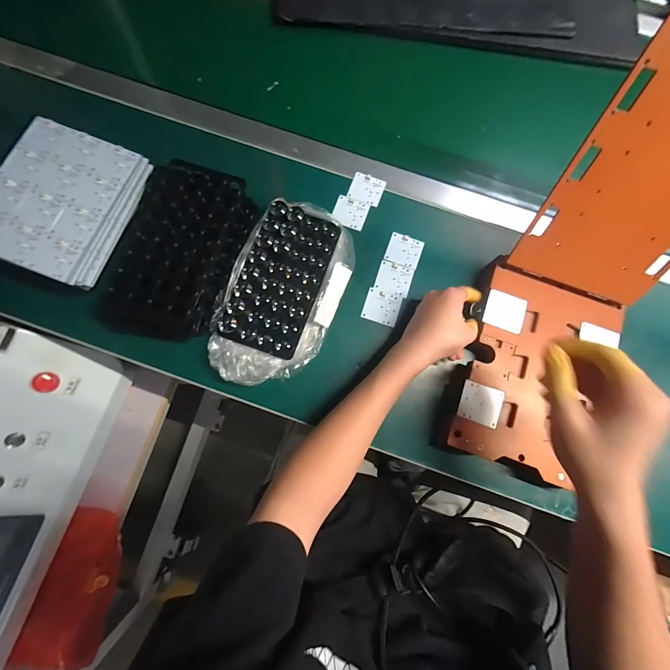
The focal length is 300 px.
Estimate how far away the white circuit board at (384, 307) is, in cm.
40.6
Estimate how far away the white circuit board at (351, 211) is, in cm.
43.0
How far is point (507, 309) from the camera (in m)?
0.374
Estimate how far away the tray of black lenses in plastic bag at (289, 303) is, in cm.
38.5
